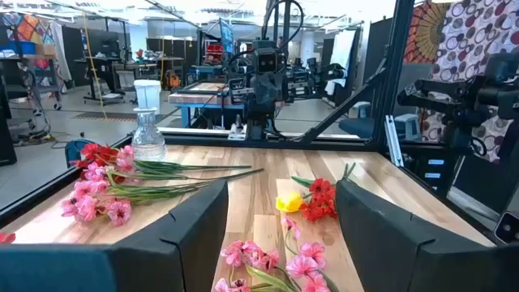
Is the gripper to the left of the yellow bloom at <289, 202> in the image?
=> Yes
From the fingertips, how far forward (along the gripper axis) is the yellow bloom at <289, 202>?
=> About 28.3 cm
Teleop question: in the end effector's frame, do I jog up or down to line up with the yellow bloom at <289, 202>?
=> Down
